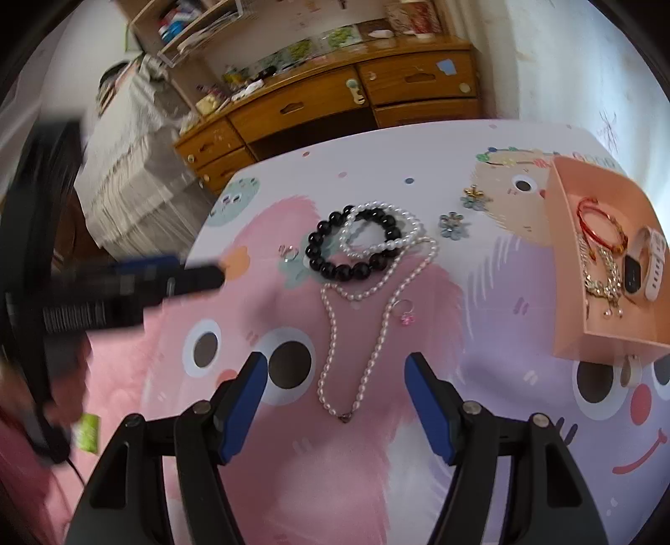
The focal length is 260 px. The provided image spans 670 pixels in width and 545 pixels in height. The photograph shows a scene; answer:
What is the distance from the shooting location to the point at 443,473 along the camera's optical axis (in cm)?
12.2

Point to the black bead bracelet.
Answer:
(352,243)

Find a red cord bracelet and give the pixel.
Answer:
[599,224]

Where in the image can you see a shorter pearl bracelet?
(381,229)

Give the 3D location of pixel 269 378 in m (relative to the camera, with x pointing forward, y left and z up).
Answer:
(0.203, 0.056, -0.076)

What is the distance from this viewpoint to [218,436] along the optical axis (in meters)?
0.065

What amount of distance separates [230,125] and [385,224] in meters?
0.877

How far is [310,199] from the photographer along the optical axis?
302mm

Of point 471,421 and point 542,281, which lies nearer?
point 471,421

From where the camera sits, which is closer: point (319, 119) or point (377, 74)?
point (377, 74)

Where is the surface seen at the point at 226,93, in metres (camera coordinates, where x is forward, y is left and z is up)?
(0.958, 0.571, 1.023)

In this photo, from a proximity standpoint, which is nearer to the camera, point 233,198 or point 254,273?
point 254,273

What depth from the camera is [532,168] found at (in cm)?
20.4

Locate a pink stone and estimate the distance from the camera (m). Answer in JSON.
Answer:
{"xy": [406, 316], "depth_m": 0.187}

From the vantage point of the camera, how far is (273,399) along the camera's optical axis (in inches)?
7.58

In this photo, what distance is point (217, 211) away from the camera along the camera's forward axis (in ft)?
1.283

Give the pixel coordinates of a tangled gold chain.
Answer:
(603, 273)

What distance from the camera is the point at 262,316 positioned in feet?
0.784

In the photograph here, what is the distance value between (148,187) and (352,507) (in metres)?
1.389

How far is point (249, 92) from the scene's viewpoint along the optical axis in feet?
2.193

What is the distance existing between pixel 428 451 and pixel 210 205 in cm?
137.0

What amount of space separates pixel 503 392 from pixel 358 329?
0.390 feet

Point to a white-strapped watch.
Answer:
(647,264)
